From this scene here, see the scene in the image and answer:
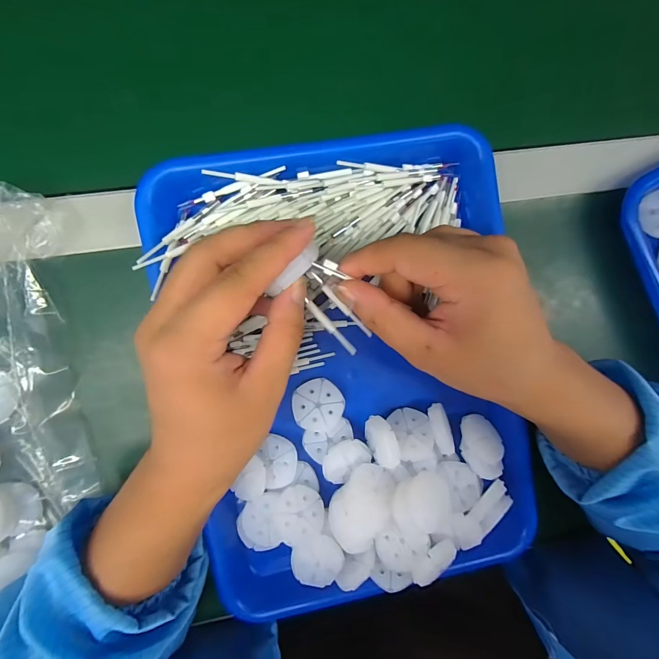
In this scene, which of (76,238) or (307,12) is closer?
(76,238)

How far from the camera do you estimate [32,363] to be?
0.790 ft

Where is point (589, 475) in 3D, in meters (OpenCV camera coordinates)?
(0.180, 0.101, 0.247)

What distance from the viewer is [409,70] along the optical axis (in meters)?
0.674

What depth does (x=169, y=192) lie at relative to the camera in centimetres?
24.0

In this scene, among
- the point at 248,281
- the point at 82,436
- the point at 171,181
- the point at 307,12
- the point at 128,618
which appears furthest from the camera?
the point at 307,12

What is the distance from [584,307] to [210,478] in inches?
12.55

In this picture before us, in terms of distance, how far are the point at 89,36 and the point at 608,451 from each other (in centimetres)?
82.8

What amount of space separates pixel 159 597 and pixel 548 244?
0.381 metres

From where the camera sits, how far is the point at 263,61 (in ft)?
2.258

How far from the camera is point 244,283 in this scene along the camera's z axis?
16.6 centimetres

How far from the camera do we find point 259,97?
71.9 centimetres

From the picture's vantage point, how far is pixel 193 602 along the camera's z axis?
0.756 feet

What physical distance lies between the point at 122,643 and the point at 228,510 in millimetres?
90

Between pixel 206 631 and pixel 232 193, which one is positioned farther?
pixel 206 631

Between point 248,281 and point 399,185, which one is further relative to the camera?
point 399,185

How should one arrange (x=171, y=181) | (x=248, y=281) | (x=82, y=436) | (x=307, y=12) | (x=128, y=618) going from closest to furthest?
(x=248, y=281) < (x=128, y=618) < (x=171, y=181) < (x=82, y=436) < (x=307, y=12)

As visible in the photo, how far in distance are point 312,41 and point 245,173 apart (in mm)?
609

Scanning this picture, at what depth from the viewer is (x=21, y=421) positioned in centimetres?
24.2

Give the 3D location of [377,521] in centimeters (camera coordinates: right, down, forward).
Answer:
(3.4, 13.5, 25.1)

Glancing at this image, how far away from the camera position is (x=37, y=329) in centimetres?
24.6

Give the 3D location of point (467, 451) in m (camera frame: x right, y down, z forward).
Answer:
(0.105, 0.093, 0.272)

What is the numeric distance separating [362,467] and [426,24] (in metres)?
0.740
